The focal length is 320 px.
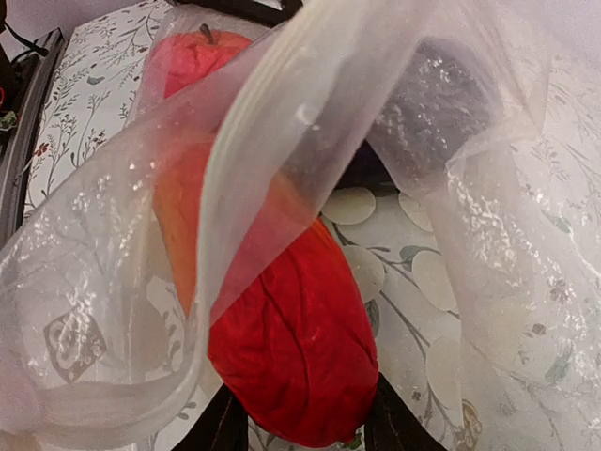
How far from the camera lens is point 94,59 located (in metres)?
0.263

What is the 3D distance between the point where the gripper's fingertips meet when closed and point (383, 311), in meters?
0.053

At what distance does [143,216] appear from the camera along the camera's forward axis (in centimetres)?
13.7

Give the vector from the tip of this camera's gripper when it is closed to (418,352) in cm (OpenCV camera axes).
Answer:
(4.8, 0.2, 2.8)

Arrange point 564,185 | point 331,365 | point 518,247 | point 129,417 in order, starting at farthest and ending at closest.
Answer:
point 564,185, point 518,247, point 129,417, point 331,365

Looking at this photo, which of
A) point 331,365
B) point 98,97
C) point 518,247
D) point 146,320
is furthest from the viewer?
point 98,97

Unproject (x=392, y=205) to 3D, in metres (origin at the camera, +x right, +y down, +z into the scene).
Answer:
(0.046, -0.010, 0.161)

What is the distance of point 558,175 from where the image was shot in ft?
0.589

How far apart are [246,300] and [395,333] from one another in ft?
0.247

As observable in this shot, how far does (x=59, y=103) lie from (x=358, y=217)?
28.0 cm

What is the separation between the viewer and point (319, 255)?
0.296 ft

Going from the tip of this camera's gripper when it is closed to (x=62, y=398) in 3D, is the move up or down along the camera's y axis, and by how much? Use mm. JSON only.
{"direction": "down", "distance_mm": 24}

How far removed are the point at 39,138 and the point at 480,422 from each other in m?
0.344

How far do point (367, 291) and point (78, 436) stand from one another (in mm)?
145

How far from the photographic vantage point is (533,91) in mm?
243

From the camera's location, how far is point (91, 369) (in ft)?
0.360

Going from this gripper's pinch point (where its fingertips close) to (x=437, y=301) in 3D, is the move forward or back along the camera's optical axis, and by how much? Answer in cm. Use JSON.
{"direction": "forward", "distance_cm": 4.1}

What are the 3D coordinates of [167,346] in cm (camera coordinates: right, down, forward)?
(-5.7, 5.2, 12.1)

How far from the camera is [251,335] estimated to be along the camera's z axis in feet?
0.254

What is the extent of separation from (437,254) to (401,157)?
56 mm

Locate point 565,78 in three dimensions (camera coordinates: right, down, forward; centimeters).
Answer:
(32.1, -17.7, 27.0)

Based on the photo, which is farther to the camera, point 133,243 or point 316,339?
point 133,243

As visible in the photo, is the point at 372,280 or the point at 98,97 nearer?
the point at 372,280

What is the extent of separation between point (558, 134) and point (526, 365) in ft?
0.663

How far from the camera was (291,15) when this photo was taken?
6.28 inches

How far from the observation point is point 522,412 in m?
0.103
